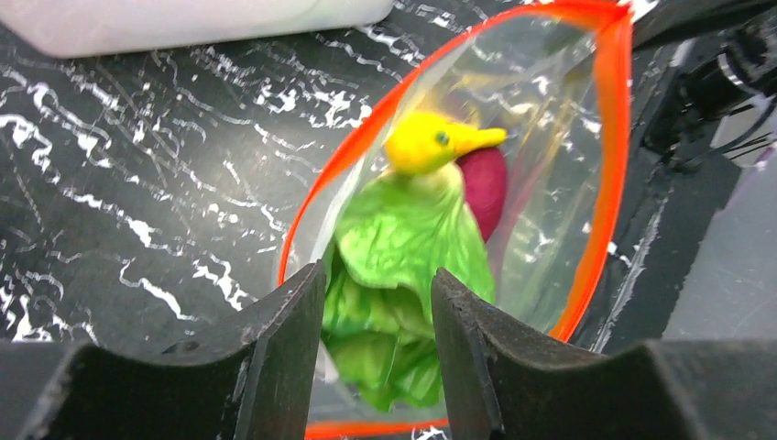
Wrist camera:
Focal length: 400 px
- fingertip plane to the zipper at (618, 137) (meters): 0.042
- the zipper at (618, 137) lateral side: right
